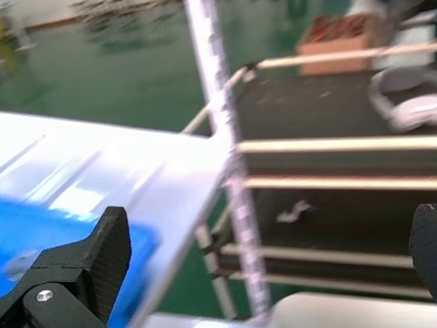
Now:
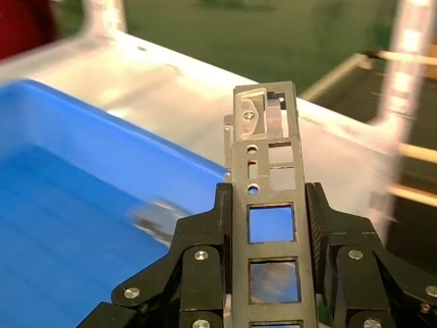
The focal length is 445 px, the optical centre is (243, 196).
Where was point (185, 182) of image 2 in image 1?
[36, 231]
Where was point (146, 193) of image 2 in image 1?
[13, 248]
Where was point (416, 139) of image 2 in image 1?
[295, 133]
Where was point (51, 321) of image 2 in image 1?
out of view
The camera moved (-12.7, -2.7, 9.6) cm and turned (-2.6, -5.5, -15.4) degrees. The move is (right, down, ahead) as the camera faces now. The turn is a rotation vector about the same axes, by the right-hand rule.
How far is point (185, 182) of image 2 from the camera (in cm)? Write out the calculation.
Match in image 1: (36, 231)
Lens distortion: small
Without the rotation = (36, 231) rotated by (2.6, 5.5, 15.4) degrees = (86, 162)
Shift in x = 86 - 185 = -99 px
Pixels from centre = 86 - 243 = -157 px
Depth = (focal length · move right - pixels from centre · move ahead) / shift = (445 · (-12.7) - (-157) · 9.6) / (-99) = (-5651.5 - (-1507.2)) / (-99) = -4144.3 / (-99) = 41.9 cm
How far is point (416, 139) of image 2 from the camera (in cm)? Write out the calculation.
Match in image 1: (295, 133)
Lens distortion: small
Without the rotation = (295, 133) rotated by (2.6, 5.5, 15.4) degrees = (357, 134)
Shift in x = 357 - 416 = -59 px
Pixels from centre = 357 - 243 = 114 px
Depth = (focal length · move right - pixels from centre · move ahead) / shift = (445 · (-12.7) - 114 · 9.6) / (-59) = (-5651.5 - 1094.4) / (-59) = -6745.9 / (-59) = 114.3 cm
